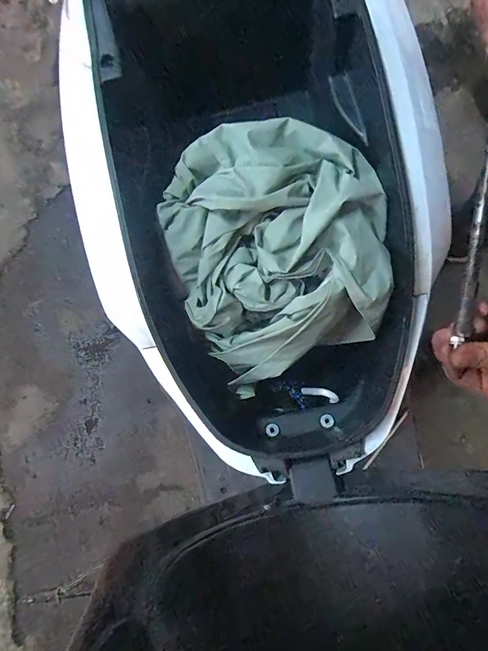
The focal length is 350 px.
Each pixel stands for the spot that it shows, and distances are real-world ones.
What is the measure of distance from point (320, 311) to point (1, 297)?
3.961 feet

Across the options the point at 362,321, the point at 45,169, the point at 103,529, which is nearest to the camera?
the point at 362,321

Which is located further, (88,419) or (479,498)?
(88,419)

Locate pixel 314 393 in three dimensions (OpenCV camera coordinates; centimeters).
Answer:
(10.4, 10.0, 51.5)

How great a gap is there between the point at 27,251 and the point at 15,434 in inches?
23.72

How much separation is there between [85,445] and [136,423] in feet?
0.529

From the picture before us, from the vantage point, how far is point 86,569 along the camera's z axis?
941mm

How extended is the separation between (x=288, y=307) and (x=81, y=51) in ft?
1.413

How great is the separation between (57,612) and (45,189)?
1.246 meters

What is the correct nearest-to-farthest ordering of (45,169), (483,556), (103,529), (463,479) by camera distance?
(483,556)
(463,479)
(103,529)
(45,169)

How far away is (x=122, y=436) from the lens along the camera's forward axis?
39.73 inches

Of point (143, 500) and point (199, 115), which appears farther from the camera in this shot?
point (143, 500)

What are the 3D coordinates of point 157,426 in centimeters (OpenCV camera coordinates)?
(-24.6, 28.8, 100.3)

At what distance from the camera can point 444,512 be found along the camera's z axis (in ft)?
0.991

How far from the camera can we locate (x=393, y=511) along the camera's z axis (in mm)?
332

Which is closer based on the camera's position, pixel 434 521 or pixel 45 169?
pixel 434 521

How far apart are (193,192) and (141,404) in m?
0.792

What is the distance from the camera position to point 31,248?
121.2cm

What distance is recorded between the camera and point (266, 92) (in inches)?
19.23

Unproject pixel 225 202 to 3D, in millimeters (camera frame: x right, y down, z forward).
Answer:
(-18, -122, 348)

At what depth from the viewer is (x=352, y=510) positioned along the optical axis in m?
0.358

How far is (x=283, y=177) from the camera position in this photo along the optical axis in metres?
0.351

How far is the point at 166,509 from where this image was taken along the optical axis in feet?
3.072
